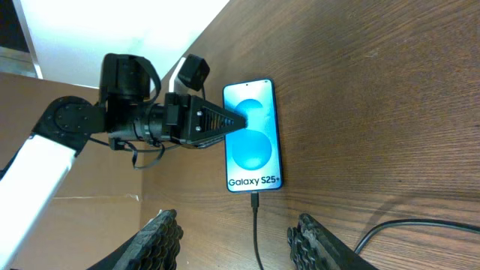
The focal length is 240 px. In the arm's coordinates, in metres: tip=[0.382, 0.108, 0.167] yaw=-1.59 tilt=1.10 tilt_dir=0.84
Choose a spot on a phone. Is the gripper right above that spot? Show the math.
Phone: at (252, 143)
Spot straight below the gripper: (422, 203)
Offset right in the picture ≈ -0.186 m
Offset up in the picture ≈ 0.069 m
Picture right, in the arm's axes = (cos(yaw), sin(yaw)) = (cos(-1.59), sin(-1.59)) = (-0.019, -1.000)
Picture up, in the arm's axes = (-sin(yaw), cos(yaw)) = (1.000, -0.019)
Move = offset right × picture right + offset up × picture up = -0.186 × (-0.019, -1.000) + 0.069 × (1.000, -0.019) = (0.073, 0.185) m
Target = tip + move = (0.382, 0.108) + (0.073, 0.185) = (0.455, 0.293) m
Distance to move = √(0.073² + 0.185²) = 0.199 m
Lined up (within 0.02 m)? 0.199 ≥ 0.02, so no
